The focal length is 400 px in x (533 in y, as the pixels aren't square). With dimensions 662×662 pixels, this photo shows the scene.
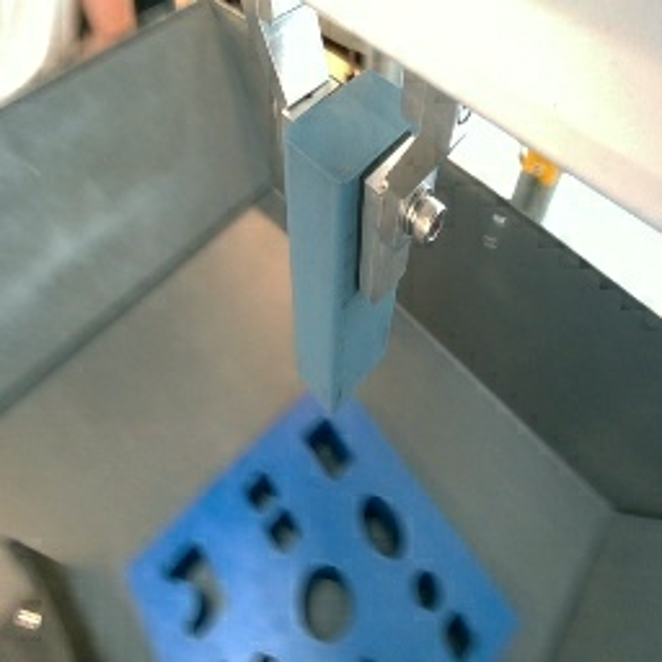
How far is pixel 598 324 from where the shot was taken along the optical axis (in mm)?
348

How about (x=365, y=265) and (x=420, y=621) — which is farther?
(x=420, y=621)

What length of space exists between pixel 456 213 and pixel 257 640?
0.35 metres

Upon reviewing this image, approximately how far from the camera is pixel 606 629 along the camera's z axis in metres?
0.33

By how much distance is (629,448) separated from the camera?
0.36 m

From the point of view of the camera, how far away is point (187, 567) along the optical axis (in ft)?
1.18

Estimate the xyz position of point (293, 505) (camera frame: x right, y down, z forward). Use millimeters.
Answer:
(-27, 116, 355)

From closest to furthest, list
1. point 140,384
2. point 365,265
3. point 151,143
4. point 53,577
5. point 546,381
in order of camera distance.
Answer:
point 365,265
point 53,577
point 546,381
point 140,384
point 151,143

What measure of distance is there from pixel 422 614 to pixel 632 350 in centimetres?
23.8

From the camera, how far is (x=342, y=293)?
5.63 inches

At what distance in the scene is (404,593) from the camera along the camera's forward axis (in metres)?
0.32

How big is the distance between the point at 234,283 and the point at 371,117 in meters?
0.42

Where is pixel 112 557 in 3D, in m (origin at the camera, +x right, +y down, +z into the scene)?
(-0.202, 0.163, 0.382)

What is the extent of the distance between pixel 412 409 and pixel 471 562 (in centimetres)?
14.2

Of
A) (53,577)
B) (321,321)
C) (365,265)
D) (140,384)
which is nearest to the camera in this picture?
(365,265)

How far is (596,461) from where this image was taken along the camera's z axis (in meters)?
0.39

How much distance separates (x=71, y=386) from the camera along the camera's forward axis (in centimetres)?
46.1

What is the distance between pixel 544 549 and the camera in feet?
1.26

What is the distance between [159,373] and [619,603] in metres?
0.48

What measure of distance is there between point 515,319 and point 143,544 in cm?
40.5

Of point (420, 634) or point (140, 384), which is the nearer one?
point (420, 634)

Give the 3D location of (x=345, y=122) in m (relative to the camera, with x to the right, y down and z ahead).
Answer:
(0.006, -0.047, 0.121)

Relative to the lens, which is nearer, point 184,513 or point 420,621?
point 420,621
